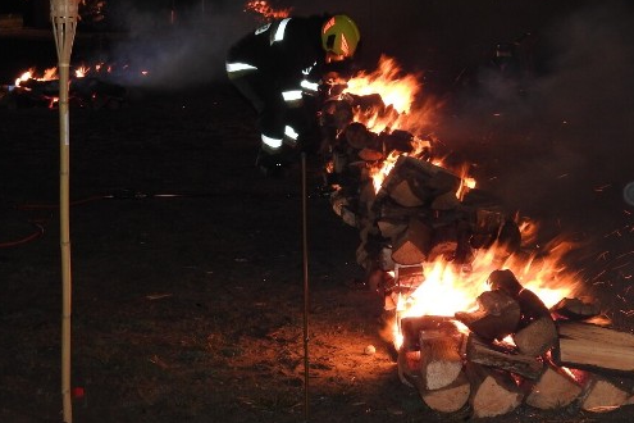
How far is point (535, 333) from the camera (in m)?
4.844
